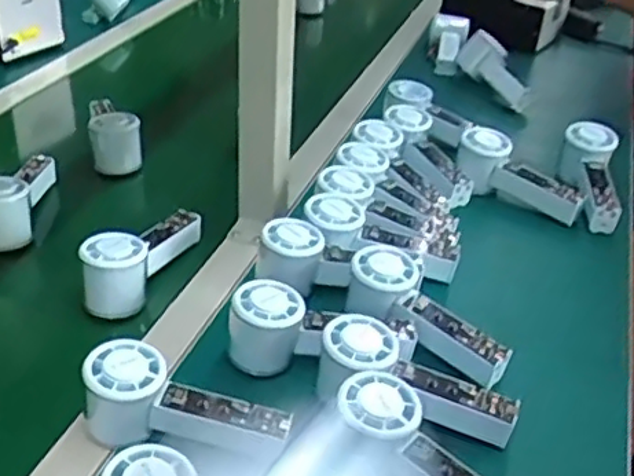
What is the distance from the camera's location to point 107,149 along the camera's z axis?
2.960 ft

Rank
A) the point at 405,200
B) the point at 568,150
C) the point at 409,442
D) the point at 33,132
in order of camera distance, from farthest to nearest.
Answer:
the point at 33,132, the point at 568,150, the point at 405,200, the point at 409,442

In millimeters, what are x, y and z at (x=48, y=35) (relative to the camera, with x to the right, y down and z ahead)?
(-405, -306, 1158)

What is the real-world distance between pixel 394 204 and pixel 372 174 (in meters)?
0.044

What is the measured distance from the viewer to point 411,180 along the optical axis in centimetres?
88.4

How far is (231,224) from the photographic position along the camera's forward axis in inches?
31.84

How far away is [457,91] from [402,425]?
744 millimetres

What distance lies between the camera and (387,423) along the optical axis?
529 mm

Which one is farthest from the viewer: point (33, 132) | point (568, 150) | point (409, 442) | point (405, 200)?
point (33, 132)

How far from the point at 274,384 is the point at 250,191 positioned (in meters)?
0.219

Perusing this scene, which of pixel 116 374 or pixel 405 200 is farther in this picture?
pixel 405 200

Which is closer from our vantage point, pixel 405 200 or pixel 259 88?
pixel 259 88

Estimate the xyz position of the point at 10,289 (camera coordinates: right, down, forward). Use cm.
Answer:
(-33.1, 5.6, 82.7)

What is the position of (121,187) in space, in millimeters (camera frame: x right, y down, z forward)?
(-232, -60, 914)

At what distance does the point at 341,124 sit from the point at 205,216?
483 millimetres

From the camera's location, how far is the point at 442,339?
661mm

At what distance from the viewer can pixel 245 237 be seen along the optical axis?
81.0 centimetres

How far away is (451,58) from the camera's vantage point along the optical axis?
127.9cm

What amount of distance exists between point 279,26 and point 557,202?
0.399m

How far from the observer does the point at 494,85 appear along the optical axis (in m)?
1.191

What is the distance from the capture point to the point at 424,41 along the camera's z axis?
1287 mm

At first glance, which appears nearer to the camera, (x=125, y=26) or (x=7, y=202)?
(x=7, y=202)

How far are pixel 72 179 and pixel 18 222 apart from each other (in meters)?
0.170
